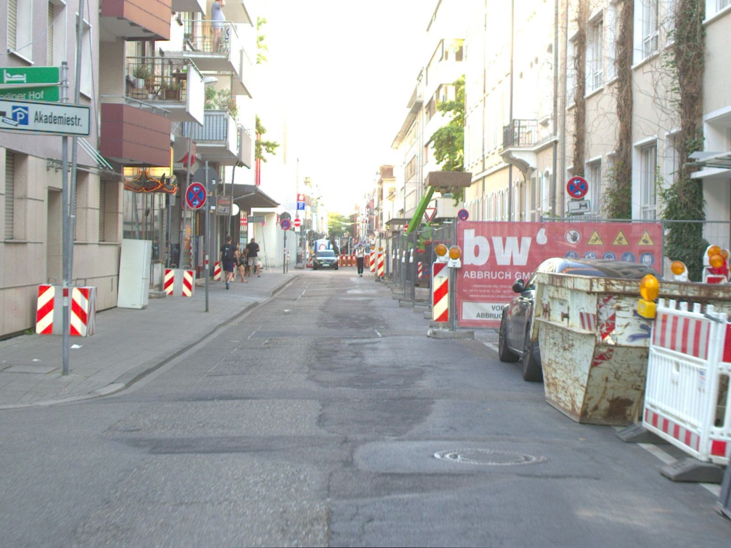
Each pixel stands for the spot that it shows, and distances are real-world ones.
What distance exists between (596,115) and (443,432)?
32.4 m

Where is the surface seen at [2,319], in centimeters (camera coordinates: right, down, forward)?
(-567, 71, 2446)

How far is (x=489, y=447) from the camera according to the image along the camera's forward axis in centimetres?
1141

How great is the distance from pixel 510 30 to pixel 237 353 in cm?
4925

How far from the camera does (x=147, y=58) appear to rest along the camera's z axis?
35.5 m

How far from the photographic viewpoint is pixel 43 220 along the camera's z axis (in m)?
24.2

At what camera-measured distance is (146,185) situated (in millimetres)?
39568

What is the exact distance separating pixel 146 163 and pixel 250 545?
89.1 ft

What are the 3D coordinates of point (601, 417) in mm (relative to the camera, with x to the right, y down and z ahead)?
(1985, 1195, 13159)

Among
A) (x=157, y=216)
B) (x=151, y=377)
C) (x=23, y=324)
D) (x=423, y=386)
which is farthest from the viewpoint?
(x=157, y=216)

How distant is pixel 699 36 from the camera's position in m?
29.4

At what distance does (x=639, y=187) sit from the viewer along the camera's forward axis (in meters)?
36.8

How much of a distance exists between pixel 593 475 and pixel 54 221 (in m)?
16.2

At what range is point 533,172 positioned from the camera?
2306 inches

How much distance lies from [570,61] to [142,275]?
65.0ft

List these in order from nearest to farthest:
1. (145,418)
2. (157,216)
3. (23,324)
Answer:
(145,418)
(23,324)
(157,216)

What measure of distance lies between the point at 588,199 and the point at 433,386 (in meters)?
25.4

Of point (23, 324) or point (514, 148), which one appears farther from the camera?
point (514, 148)

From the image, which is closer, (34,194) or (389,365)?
(389,365)

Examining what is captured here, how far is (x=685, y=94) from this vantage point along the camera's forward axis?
3250cm

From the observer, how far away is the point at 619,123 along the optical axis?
4056cm

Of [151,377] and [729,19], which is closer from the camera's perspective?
[151,377]

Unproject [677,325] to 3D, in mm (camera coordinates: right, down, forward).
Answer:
(2363, 392, 11878)
